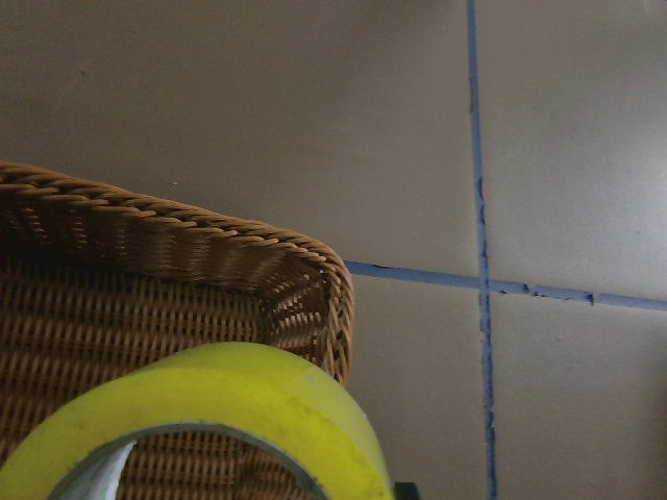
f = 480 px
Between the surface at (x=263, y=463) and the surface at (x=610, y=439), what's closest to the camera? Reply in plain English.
Comparing the surface at (x=263, y=463) and the surface at (x=610, y=439), the smaller distance from the camera belongs to the surface at (x=263, y=463).
